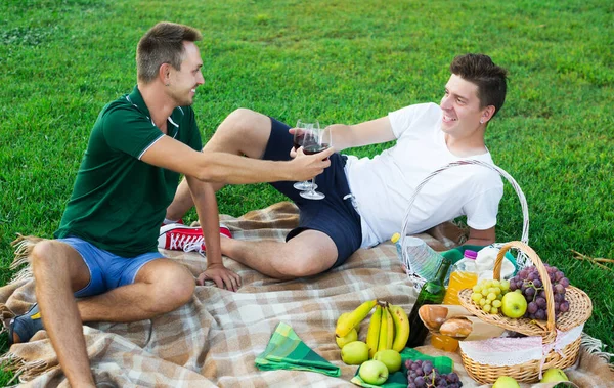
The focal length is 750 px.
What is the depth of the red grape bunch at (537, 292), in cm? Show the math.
Edge pixels: (509, 284), (569, 284)
True size ≈ 31.2 cm
Apparent size = 569 − 509 = 60 px
Depth = focal length × true size / apparent size = 750 × 31.2 / 60 = 390.0 cm
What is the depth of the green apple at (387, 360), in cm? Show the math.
Edge pixels: (377, 351), (399, 369)
True size ≈ 15.3 cm
Apparent size = √((399 − 377)² + (369 − 351)²) = 28 px
Depth = focal length × true size / apparent size = 750 × 15.3 / 28 = 409.8 cm
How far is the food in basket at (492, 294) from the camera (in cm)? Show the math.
Edge pixels: (471, 290), (509, 290)
True size ≈ 19.7 cm
Apparent size = 509 − 471 = 38 px
Depth = focal length × true size / apparent size = 750 × 19.7 / 38 = 388.8 cm
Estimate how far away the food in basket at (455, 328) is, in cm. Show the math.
Edge pixels: (439, 328), (472, 329)
True size ≈ 17.3 cm
Apparent size = √((472 − 439)² + (329 − 328)²) = 33 px
Depth = focal length × true size / apparent size = 750 × 17.3 / 33 = 393.2 cm
